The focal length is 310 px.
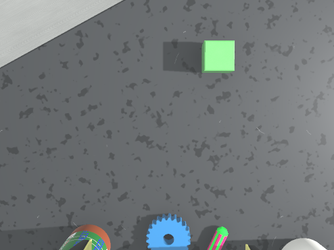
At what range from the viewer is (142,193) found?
318mm

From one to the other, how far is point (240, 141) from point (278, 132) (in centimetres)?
3.9

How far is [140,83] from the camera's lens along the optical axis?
30.7 cm

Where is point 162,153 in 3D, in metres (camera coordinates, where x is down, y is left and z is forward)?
(0.028, 0.004, 0.313)

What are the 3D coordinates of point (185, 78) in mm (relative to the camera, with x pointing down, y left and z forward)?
(-47, -19, 305)

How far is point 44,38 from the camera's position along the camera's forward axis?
0.895m

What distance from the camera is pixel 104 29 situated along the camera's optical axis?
0.995 ft

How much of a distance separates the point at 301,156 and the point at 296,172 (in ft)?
0.056

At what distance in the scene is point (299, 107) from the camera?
305mm

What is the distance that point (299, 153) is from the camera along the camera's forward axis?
309mm

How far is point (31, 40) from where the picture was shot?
2.817 feet

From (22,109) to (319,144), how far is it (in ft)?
0.986

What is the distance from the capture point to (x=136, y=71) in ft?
1.005

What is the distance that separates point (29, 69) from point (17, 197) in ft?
0.432
